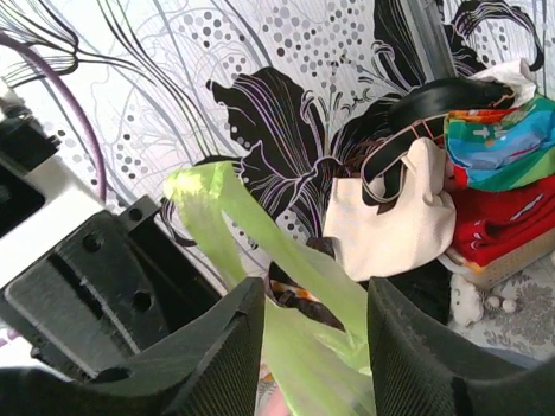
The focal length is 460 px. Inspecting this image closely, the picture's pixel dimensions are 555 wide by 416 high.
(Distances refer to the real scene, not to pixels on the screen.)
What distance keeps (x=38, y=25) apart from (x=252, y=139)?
35.9 cm

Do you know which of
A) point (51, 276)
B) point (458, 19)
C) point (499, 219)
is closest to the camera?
point (51, 276)

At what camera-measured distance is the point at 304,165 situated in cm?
91.2

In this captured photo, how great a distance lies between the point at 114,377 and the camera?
73mm

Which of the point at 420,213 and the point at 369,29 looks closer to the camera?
the point at 420,213

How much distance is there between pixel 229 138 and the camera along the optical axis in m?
0.827

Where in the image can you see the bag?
[306,327]

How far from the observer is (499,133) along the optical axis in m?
0.747

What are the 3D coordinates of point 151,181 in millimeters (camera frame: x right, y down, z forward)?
(-212, -43, 798)

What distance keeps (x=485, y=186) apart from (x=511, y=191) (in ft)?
0.147

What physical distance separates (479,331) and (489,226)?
6.76 inches

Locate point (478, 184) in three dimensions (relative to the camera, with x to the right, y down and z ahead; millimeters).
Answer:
(321, -38, 715)

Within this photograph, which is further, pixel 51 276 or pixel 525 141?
pixel 525 141

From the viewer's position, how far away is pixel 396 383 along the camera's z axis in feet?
0.293

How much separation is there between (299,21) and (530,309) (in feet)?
1.998

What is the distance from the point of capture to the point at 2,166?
0.500ft

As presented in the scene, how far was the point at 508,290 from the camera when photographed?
728mm

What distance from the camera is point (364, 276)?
825 mm
